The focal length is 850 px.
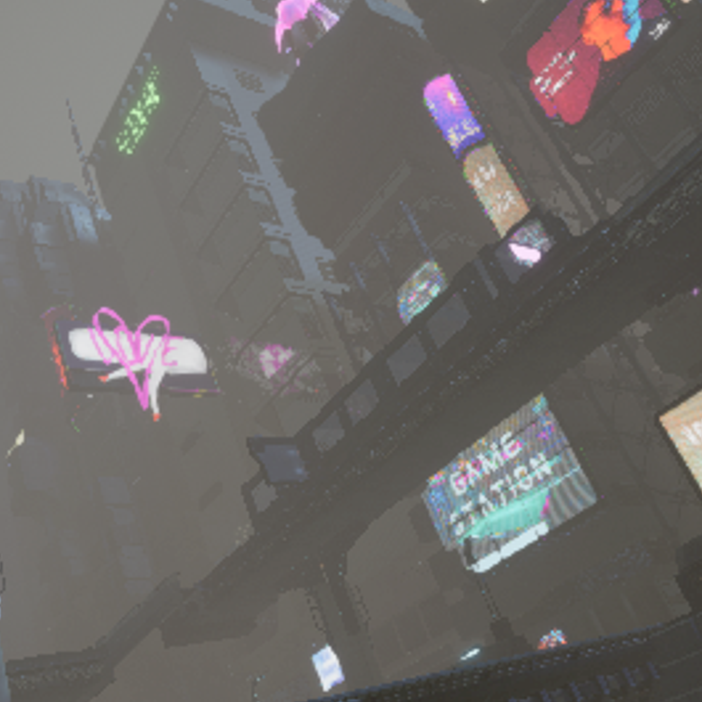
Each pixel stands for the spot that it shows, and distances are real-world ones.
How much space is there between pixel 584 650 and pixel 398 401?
13.8 metres

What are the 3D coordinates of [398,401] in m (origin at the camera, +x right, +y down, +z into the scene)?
(1.93, 2.32, 36.94)

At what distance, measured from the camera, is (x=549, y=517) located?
4240 centimetres

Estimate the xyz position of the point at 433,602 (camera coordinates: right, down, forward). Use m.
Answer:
(5.12, 16.30, 53.80)

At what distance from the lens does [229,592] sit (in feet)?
151

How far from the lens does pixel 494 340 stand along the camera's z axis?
3353 cm

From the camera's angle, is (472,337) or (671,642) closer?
(671,642)

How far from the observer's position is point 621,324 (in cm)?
3456

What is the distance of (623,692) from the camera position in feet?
82.5

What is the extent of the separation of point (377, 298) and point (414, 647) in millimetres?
22903

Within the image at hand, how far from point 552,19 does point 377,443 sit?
23638 mm

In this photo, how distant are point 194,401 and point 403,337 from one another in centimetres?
4324

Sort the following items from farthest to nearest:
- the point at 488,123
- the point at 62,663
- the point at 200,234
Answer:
the point at 200,234, the point at 488,123, the point at 62,663

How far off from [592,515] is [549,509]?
6.85 ft

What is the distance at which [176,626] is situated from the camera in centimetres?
4844

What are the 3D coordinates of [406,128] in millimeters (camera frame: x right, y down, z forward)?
(3178, -13530, 54830)

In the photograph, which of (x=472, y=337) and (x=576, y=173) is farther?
(x=576, y=173)

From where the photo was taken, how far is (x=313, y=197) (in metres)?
58.8

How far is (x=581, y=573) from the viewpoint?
42.6 m

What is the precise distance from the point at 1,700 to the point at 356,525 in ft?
61.6

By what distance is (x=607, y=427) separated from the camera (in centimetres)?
4152

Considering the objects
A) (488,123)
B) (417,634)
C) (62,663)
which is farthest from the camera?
(417,634)

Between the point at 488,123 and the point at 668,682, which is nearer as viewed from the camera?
the point at 668,682
